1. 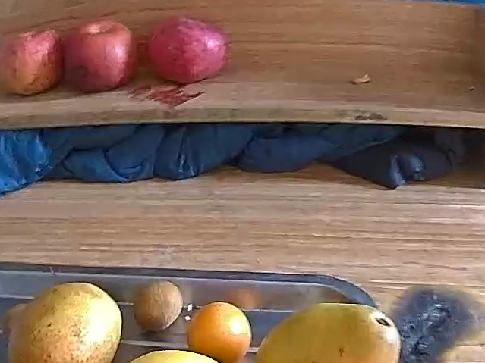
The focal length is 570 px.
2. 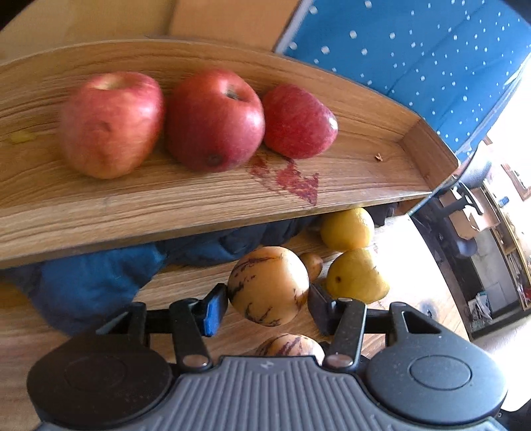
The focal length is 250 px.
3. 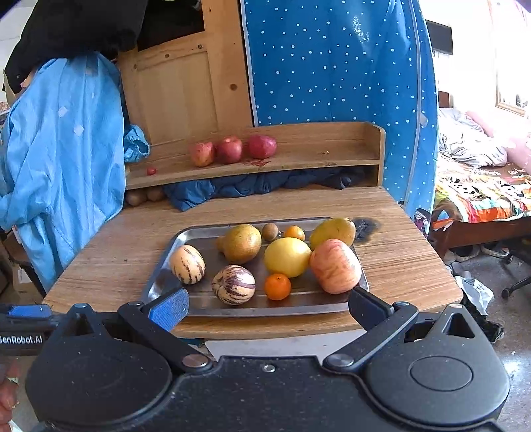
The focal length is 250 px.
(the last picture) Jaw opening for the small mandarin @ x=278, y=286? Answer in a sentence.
For the small mandarin @ x=278, y=286, the width is 3.3 cm.

